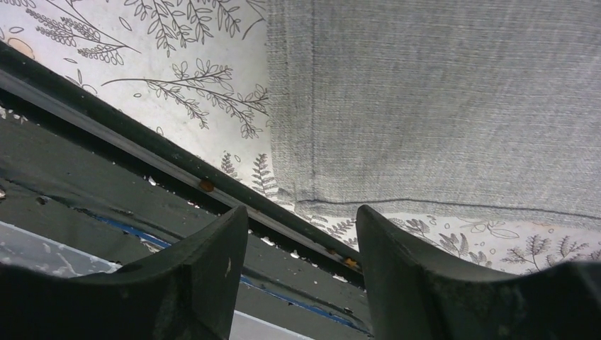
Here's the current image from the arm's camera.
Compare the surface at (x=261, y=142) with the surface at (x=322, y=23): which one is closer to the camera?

the surface at (x=322, y=23)

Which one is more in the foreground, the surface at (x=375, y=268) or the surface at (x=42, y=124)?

the surface at (x=375, y=268)

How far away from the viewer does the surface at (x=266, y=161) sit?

17.2 cm

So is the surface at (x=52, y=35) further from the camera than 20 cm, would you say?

nope

